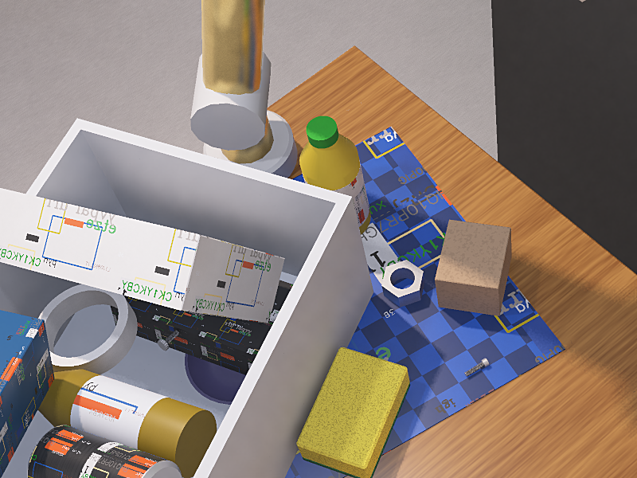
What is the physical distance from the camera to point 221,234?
117.3 cm

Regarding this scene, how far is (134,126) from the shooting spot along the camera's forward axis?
2.209 metres

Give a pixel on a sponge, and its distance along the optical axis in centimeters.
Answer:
[354,413], 104.6 centimeters

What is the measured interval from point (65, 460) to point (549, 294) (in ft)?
1.624

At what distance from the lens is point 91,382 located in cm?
100.5

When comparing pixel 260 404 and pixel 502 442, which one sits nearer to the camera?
pixel 260 404

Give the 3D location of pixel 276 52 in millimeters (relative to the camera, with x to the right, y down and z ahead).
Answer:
(-83, -371, 2256)

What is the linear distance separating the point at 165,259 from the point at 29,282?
228 millimetres

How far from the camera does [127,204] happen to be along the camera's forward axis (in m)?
1.212

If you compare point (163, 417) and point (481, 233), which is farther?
point (481, 233)

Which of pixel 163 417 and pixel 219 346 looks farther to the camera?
pixel 219 346

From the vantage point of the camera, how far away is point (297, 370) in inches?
39.84

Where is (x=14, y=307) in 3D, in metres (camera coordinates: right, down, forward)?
(-0.294, 0.066, 1.093)

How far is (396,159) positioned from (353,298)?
8.29 inches

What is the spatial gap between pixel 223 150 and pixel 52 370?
335 millimetres

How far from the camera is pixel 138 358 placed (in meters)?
1.154

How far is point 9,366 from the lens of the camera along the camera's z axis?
92.8 cm

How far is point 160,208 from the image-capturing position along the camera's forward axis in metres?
1.184
